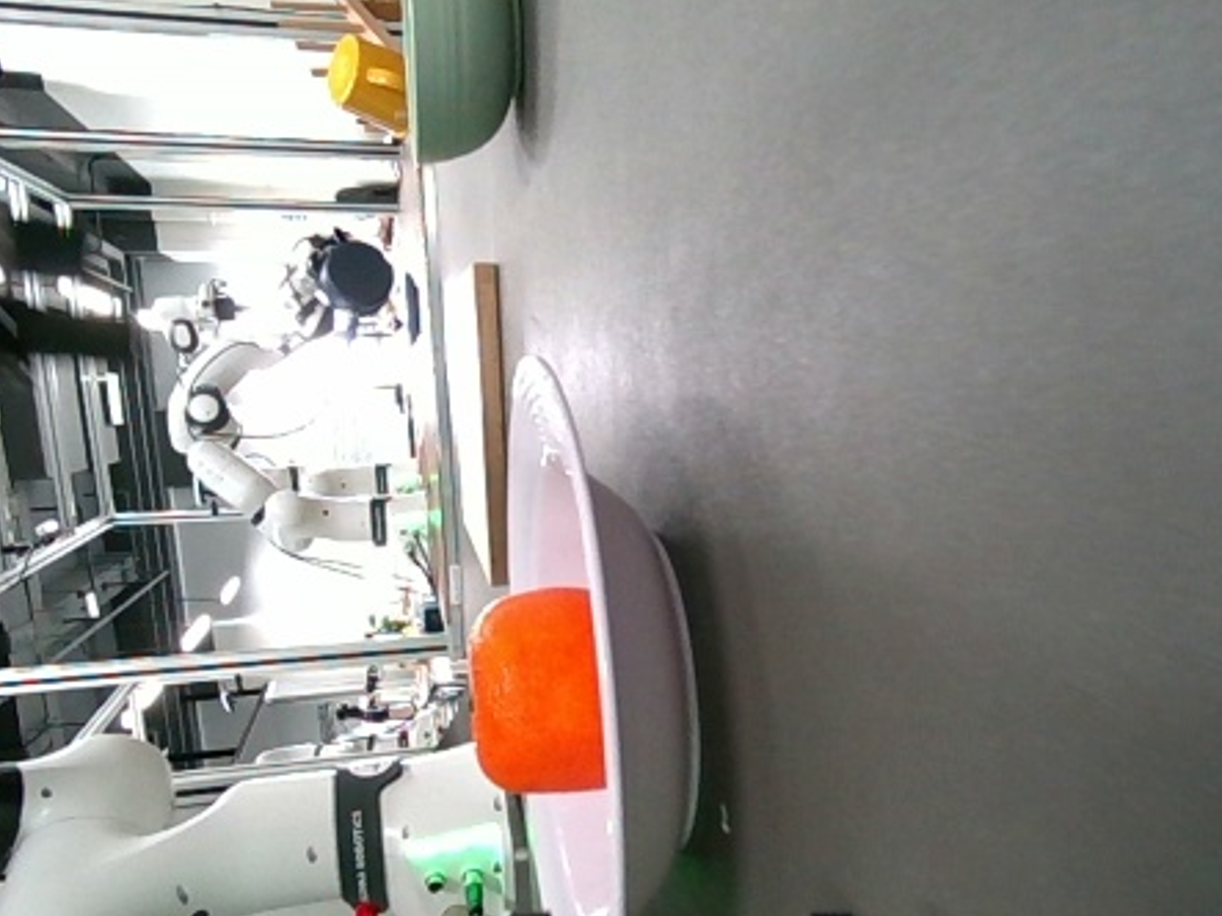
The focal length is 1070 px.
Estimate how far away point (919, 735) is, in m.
0.173
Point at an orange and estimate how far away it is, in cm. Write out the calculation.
Pixel: (542, 693)
Opposite edges: (529, 590), (542, 794)
Size in pixels = √((542 - 529)² + (794 - 590)²) = 204 px
Physical size ≈ 6.3 cm
Distance from the camera = focal length × physical size / size in pixels = 1070 × 6.3 / 204 = 33.0 cm
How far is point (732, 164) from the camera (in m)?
0.241
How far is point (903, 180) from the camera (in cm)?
16.6
